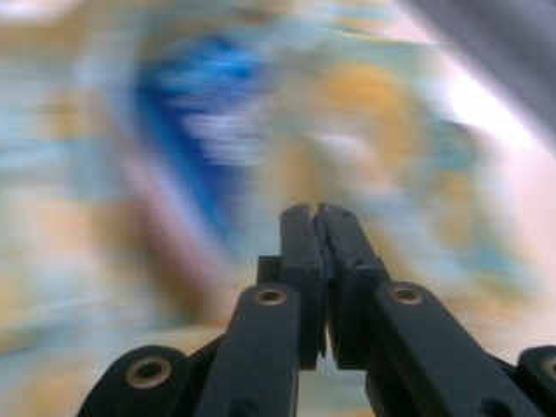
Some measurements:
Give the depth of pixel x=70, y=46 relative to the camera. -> 0.27 m
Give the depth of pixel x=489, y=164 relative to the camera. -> 0.32 m
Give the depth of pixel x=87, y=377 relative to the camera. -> 0.19 m
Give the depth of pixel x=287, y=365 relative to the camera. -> 0.05 m
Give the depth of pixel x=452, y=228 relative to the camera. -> 0.28 m
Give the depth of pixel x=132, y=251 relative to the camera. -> 0.22 m
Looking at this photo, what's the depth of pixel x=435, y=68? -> 0.36 m
